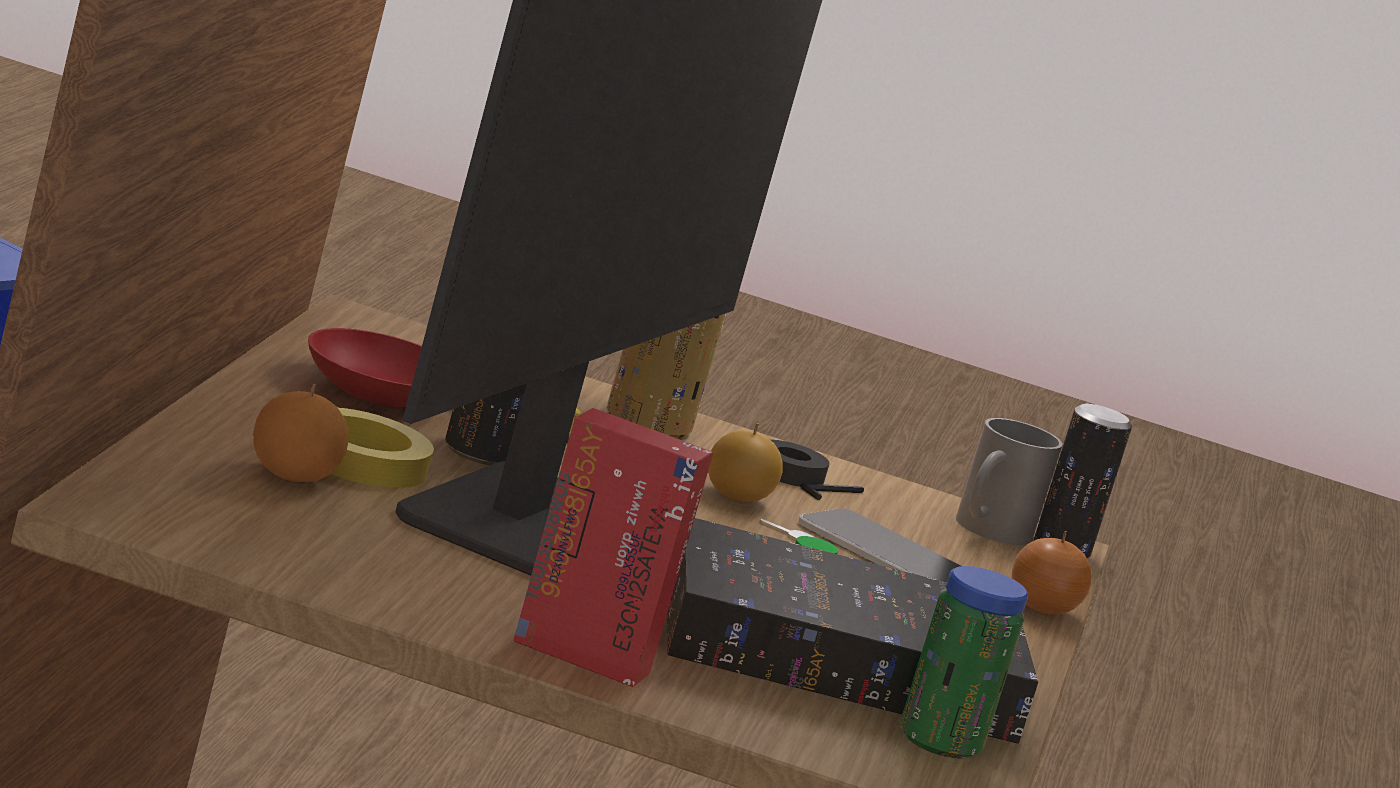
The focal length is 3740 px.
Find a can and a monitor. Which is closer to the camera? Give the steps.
Can: at (1084, 476), depth ≈ 330.1 cm
Monitor: at (596, 222), depth ≈ 288.7 cm
Depths: 288.7 < 330.1
Answer: monitor
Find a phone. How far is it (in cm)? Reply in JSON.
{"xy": [876, 543], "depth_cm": 319.6}
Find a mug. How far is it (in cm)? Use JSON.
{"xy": [1008, 481], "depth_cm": 331.1}
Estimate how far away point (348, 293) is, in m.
6.95
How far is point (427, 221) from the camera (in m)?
7.60
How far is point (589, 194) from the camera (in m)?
2.85
